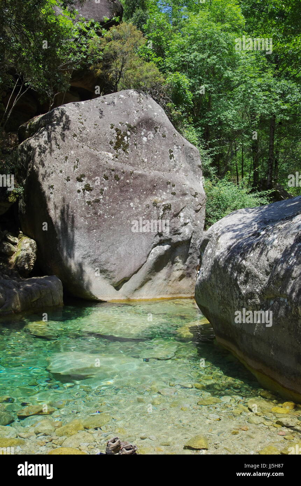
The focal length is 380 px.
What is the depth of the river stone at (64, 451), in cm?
320.7
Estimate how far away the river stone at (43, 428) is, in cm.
366.8
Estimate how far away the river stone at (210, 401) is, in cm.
424.2
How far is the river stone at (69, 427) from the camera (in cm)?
362.5
